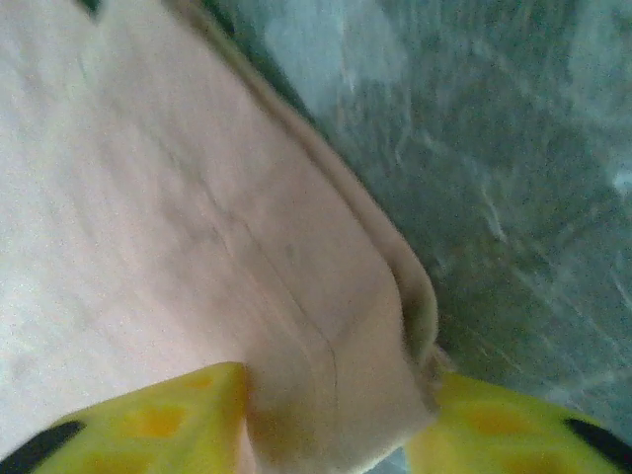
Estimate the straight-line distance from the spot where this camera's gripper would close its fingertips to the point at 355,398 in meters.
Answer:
0.013

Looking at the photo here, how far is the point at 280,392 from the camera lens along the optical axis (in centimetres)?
9.1

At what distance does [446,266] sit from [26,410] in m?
0.208

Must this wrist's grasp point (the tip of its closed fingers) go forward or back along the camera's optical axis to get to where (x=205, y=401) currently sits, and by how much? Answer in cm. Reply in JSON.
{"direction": "back", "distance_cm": 2.3}

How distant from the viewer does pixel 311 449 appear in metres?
0.089

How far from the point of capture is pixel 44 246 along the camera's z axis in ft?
0.349

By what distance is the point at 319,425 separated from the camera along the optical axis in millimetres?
87

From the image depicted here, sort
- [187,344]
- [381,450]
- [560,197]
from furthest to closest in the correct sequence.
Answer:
[187,344] → [381,450] → [560,197]

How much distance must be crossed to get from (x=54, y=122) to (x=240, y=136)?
1.76 inches

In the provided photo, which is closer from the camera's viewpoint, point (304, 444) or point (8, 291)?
point (304, 444)

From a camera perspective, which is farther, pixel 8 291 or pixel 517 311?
pixel 8 291

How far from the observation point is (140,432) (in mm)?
66

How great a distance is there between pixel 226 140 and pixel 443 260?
0.155 ft

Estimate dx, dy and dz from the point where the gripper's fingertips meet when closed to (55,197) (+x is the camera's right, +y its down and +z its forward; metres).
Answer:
(-0.066, -0.044, 0.002)

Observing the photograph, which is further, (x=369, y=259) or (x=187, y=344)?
(x=187, y=344)

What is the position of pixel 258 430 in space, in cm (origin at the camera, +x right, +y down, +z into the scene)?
(-1.5, 4.8, 9.4)

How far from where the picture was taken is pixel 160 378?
0.120 metres

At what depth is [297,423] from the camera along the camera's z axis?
0.295ft

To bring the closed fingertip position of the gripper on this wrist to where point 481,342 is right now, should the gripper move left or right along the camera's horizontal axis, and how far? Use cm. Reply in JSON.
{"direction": "right", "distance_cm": 3.4}

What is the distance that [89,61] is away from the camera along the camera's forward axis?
73 mm

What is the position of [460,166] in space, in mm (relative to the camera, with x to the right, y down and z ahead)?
(23, -11, 63)

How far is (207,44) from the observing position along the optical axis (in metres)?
0.065

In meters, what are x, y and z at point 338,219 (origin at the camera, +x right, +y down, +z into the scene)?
(0.003, -0.003, 0.075)

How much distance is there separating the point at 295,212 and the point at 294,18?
0.112ft

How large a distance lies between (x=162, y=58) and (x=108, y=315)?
80mm

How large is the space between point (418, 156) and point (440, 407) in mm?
44

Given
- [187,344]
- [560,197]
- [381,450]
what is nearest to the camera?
[560,197]
